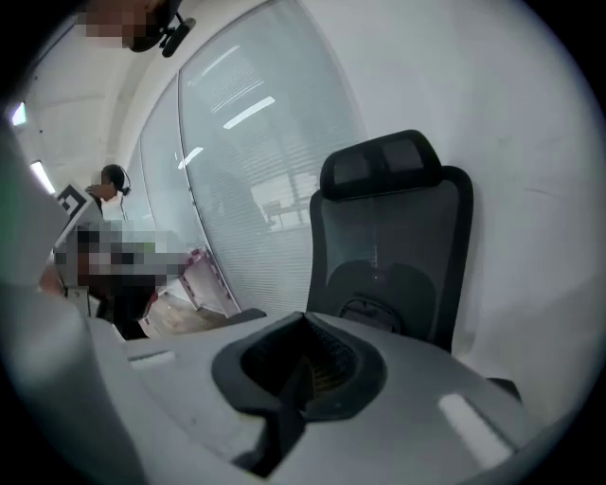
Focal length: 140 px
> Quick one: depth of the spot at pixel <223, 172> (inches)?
Looks like 27.3 inches.
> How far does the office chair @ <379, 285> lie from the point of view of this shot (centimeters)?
Its depth is about 36.6 centimeters.
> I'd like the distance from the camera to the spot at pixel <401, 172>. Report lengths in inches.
It's about 13.0 inches away.
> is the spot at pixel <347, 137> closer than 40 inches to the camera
Yes
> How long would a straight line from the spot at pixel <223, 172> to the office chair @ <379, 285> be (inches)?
35.1 inches or so.
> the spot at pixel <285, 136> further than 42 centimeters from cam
Yes
